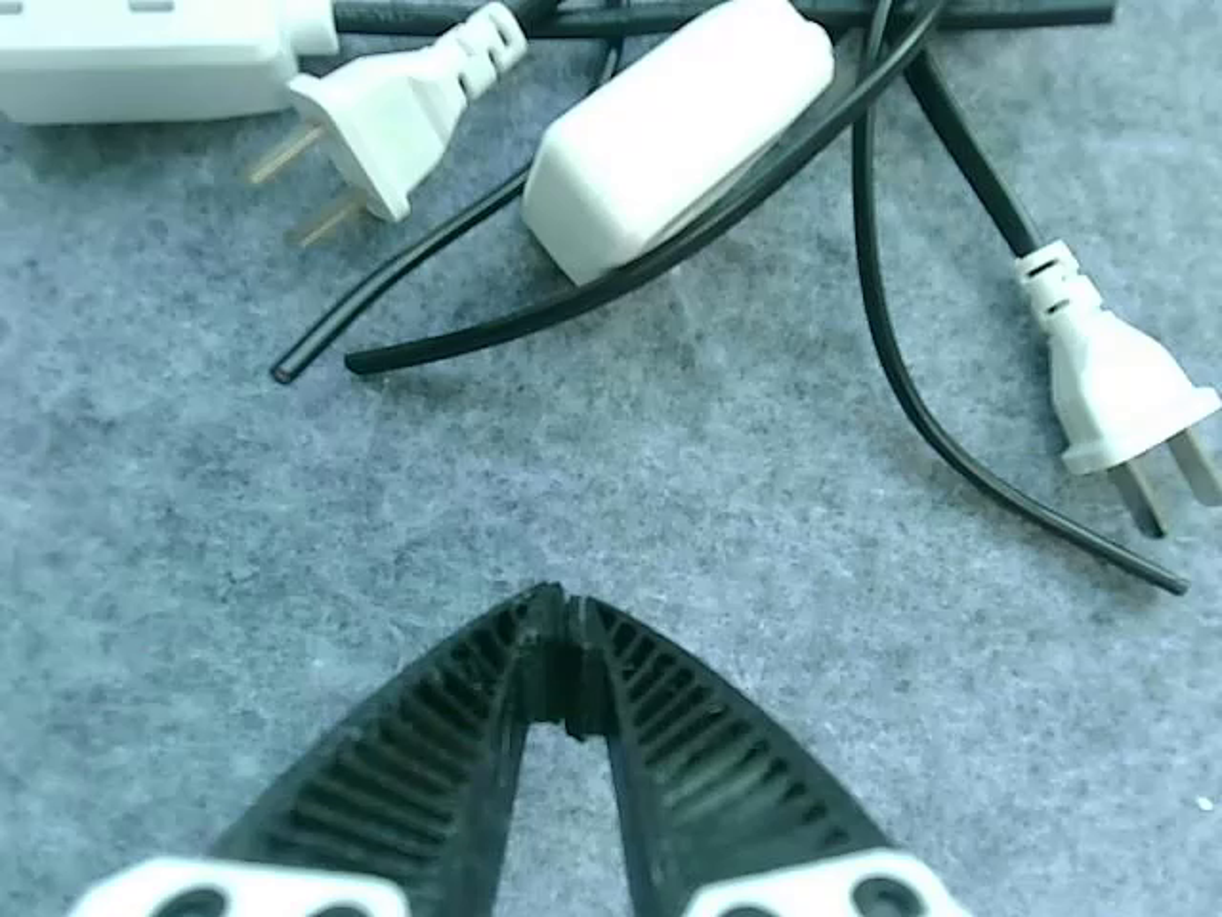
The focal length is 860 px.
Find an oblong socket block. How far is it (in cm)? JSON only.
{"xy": [678, 125], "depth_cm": 12.5}
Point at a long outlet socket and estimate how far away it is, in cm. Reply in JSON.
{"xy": [136, 46], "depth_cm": 14.0}
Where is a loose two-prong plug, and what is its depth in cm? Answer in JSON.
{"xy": [392, 115], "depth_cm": 14.3}
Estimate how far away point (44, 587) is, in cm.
13.8
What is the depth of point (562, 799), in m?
0.140
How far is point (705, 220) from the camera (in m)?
0.131
